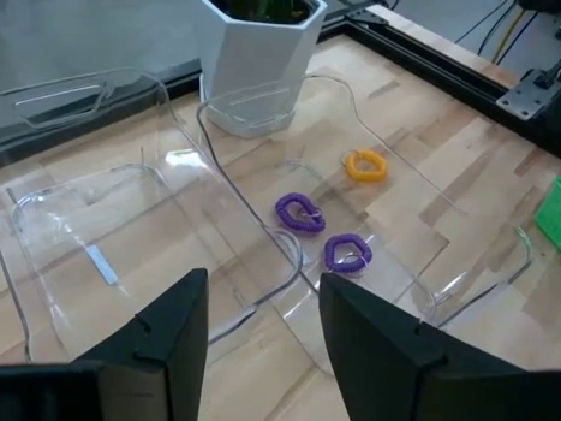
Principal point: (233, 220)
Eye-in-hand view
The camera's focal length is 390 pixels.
1. Identify the orange keychain and give its position relative to the camera as x, y, z in centimetres, using the axes x right, y up, z backward.
(15.3, 5.2, -45.9)
